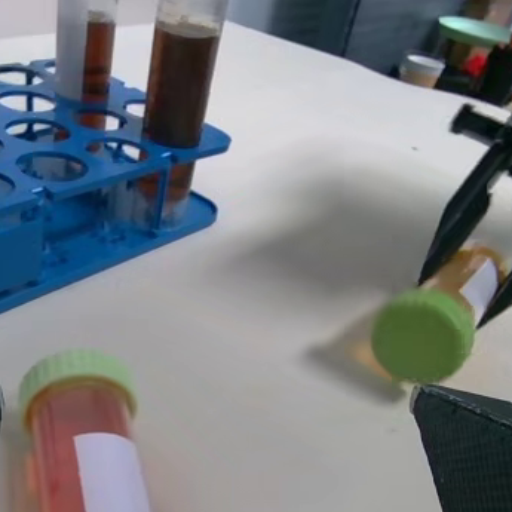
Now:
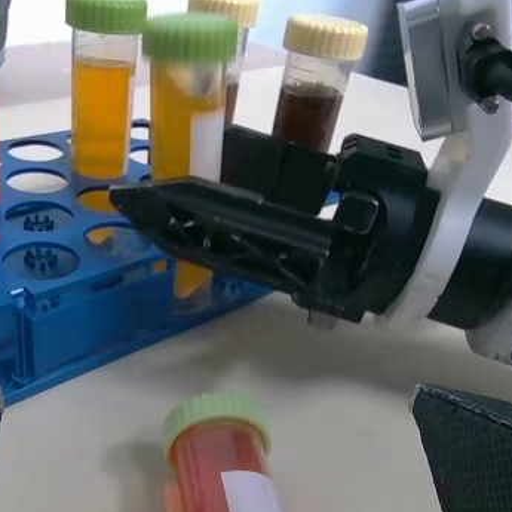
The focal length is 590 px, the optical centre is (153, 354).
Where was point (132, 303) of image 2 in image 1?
out of view
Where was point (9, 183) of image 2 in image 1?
out of view
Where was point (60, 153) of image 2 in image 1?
out of view
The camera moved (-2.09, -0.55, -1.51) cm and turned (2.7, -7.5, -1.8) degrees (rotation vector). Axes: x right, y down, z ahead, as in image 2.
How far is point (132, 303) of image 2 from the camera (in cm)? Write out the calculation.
Match in image 1: out of view, so can't triangulate
Estimated depth: about 24.0 cm
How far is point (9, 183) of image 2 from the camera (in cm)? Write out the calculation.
Match in image 1: out of view, so can't triangulate
Estimated depth: about 27.7 cm
